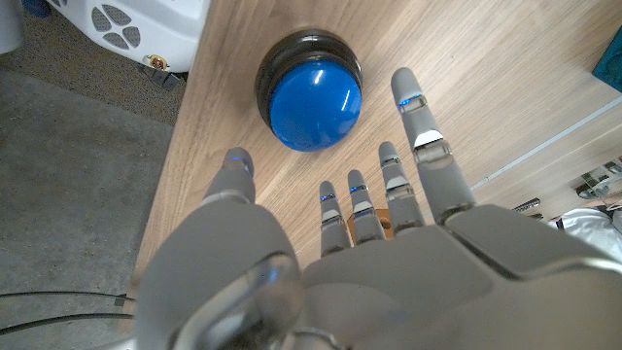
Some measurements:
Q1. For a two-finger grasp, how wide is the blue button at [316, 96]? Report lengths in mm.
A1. 67 mm

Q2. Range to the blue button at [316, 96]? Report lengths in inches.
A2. 5.9 in

